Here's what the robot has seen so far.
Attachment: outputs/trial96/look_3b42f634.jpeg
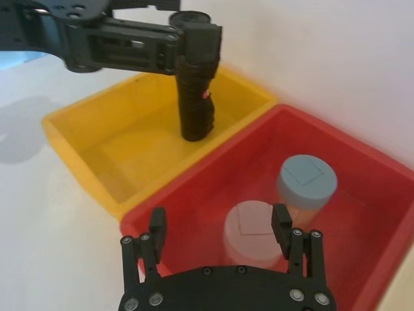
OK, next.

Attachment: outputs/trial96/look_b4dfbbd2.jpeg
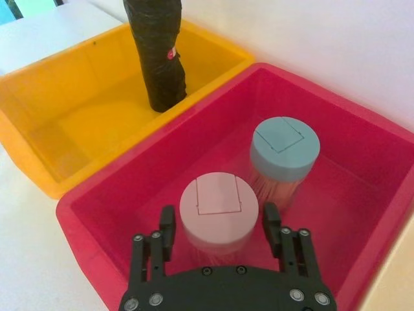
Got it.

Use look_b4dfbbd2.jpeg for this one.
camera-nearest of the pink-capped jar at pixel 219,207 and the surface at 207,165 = pink-capped jar at pixel 219,207
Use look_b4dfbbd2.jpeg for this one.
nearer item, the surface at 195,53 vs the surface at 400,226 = surface at 400,226
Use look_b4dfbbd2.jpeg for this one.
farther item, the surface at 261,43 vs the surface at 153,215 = surface at 261,43
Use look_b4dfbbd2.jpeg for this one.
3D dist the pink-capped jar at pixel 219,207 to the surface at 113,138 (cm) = 23.3
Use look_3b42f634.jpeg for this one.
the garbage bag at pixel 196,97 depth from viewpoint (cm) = 35.4
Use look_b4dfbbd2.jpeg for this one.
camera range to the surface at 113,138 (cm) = 34.9
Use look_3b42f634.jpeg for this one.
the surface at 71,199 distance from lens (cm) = 36.1
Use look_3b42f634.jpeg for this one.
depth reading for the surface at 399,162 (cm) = 30.2
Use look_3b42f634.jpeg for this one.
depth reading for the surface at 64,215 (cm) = 34.6
